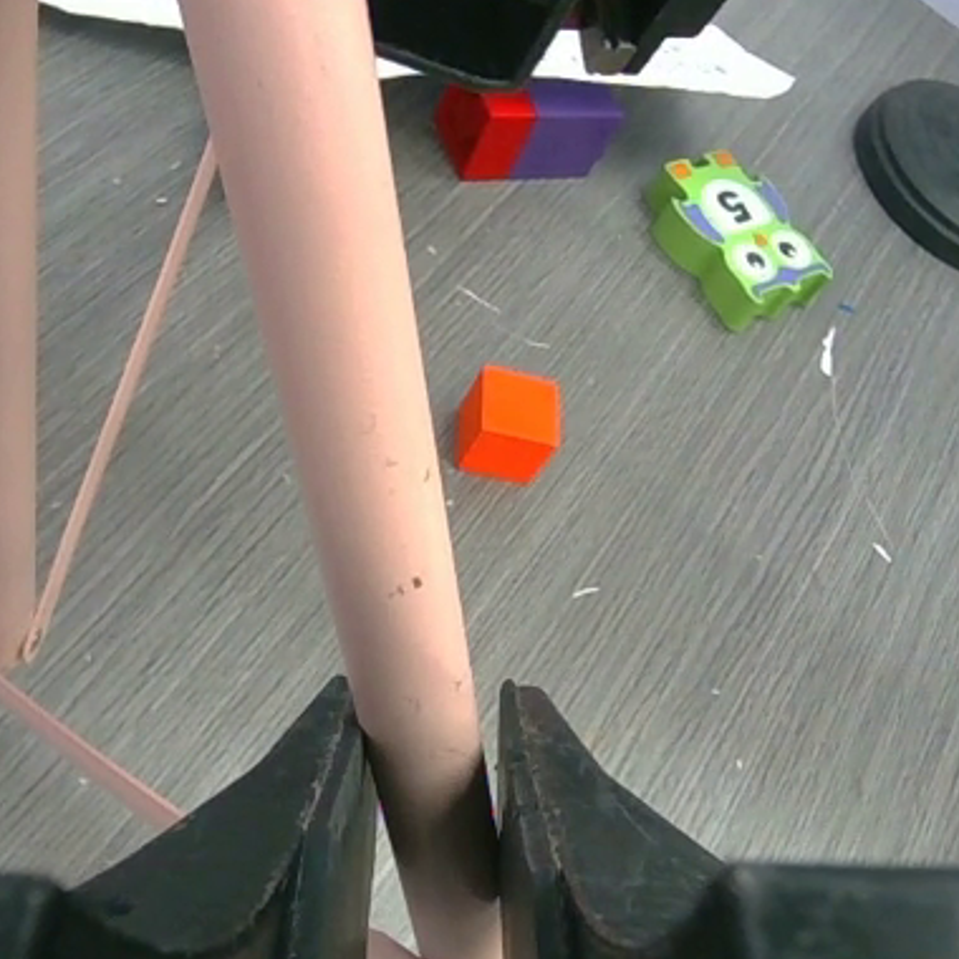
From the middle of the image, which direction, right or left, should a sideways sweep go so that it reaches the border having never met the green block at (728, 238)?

left

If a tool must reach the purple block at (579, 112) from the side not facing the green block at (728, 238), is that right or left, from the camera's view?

left

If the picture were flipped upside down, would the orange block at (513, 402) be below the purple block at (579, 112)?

no

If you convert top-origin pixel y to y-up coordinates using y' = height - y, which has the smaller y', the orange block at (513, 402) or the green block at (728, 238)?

the orange block

